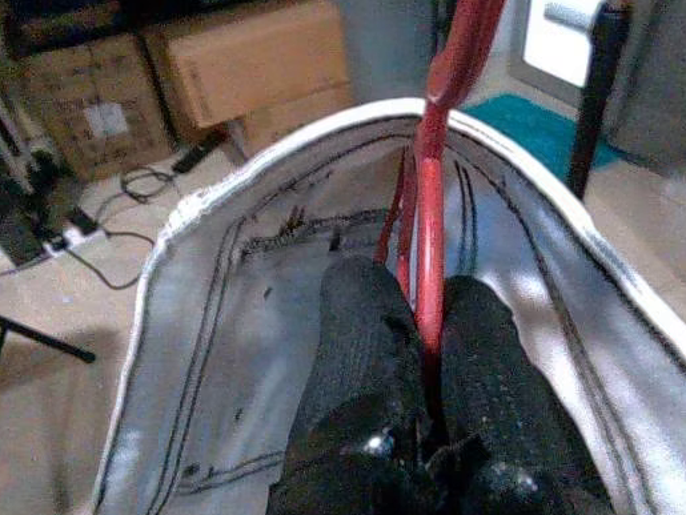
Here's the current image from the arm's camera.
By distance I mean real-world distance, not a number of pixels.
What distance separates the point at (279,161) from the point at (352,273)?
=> It comes to 0.034 m.
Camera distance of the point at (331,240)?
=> The camera is 0.134 m from the point at (331,240).
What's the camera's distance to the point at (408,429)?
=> It's roughly 0.061 m from the lens.
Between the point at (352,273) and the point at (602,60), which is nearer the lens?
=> The point at (352,273) is the nearer one.
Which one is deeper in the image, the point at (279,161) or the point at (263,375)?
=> The point at (263,375), it's more distant.
